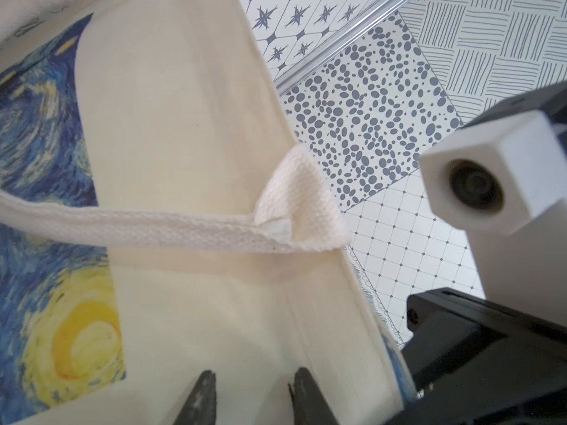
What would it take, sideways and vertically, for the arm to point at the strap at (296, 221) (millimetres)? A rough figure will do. The offset is 14 millimetres right and 46 millimetres up.
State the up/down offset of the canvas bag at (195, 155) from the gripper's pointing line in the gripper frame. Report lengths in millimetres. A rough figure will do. Nudge it 61 millimetres up.
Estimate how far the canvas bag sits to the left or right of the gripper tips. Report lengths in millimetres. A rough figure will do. That's 24 millimetres left.
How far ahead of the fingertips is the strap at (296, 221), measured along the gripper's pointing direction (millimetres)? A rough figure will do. Roughly 24 millimetres ahead of the tips.
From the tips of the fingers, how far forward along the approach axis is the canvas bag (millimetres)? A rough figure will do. Looks like 51 millimetres.
